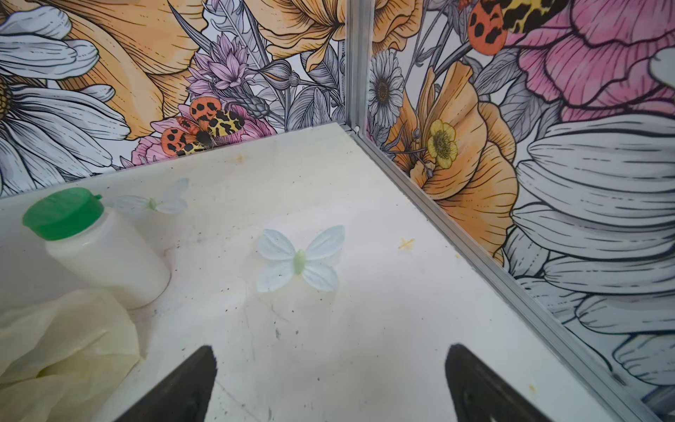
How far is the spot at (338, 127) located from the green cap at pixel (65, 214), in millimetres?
Measured in 3D, the distance from the spot at (338, 127) to the green cap at pixel (65, 214) is 406 mm.
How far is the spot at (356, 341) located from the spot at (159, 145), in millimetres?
Measured in 3D, the distance from the spot at (356, 341) to the spot at (159, 145) is 469 mm.
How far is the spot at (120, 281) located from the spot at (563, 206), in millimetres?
Measured in 3D, the distance from the spot at (120, 281) to the spot at (563, 206) is 410 mm.
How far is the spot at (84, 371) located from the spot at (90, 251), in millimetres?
Measured in 3D, the distance from the spot at (84, 371) to the spot at (90, 251) is 85 mm.
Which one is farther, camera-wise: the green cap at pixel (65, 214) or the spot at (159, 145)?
Checking the green cap at pixel (65, 214) against the spot at (159, 145), the farther from the camera turns out to be the spot at (159, 145).
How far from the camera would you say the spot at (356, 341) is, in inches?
In camera coordinates, the spot at (356, 341) has a depth of 8.1 in.
